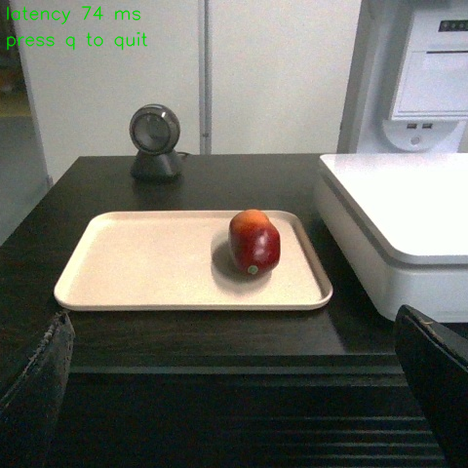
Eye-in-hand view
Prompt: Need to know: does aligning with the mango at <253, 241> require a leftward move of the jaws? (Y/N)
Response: N

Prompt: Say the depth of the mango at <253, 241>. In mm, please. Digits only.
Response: 434

